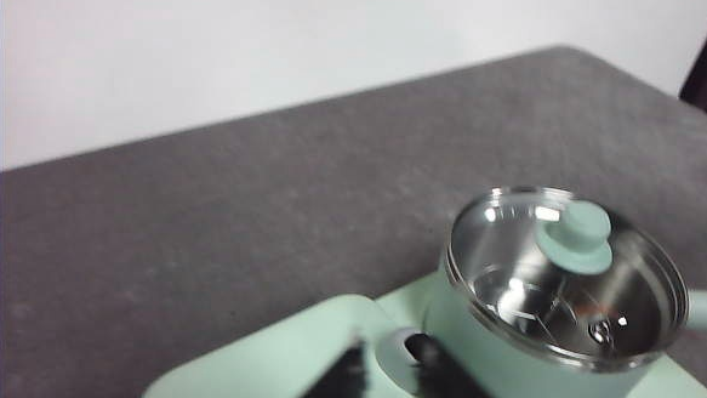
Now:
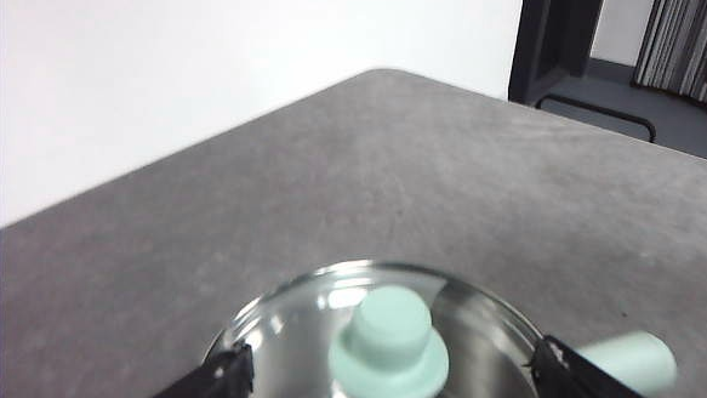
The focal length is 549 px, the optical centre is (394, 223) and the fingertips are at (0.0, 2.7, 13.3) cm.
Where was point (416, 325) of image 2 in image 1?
[603, 227]
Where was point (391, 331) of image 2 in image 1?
[584, 227]
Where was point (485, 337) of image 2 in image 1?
[629, 260]
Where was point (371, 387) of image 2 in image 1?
[561, 256]
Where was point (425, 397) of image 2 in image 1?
[591, 272]
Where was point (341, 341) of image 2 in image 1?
[544, 229]
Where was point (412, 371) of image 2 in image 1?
[589, 255]
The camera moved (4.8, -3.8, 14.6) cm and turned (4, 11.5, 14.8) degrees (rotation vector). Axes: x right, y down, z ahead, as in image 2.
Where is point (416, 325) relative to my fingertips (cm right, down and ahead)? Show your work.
Same point in image 1: (603, 227)
Lens distortion: small
Without the rotation = (603, 227) rotated by (-4, -11.5, -14.8) degrees = (485, 227)
Parallax in y = 227 - 325 = -98 px
Pixels from centre = 227 - 223 = 4 px
Depth = (focal length * move down - pixels from centre * move ahead) / parallax = (549 * (-3.8) - 4 * 14.6) / (-98) = (-2086.2 - 58.4) / (-98) = -2144.6 / (-98) = 21.9 cm
Right of the camera = (x - centre x) * depth / focal length = (416 - 394) * 21.9 / 549 = 0.9 cm
Down from the camera = (y - centre y) * depth / focal length = (325 - 223) * 21.9 / 549 = 4.1 cm
Offset = (right, down, depth) - fingertips = (0.9, 4.1, 21.9) - (0.0, 2.7, 13.3) = (0.9, 1.4, 8.6) cm
Between the fingers? no
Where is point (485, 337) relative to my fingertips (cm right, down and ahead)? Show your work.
Same point in image 1: (629, 260)
Lens distortion: small
Without the rotation = (629, 260) rotated by (-4, -11.5, -14.8) degrees = (515, 251)
Parallax in y = 251 - 337 = -86 px
Pixels from centre = 251 - 223 = 28 px
Depth = (focal length * move down - pixels from centre * move ahead) / parallax = (549 * (-3.8) - 28 * 14.6) / (-86) = (-2086.2 - 408.8) / (-86) = -2495 / (-86) = 29.0 cm
Right of the camera = (x - centre x) * depth / focal length = (485 - 394) * 29.0 / 549 = 4.8 cm
Down from the camera = (y - centre y) * depth / focal length = (337 - 223) * 29.0 / 549 = 6.0 cm
Offset = (right, down, depth) - fingertips = (4.8, 6.0, 29.0) - (0.0, 2.7, 13.3) = (4.8, 3.3, 15.7) cm
Between the fingers? no
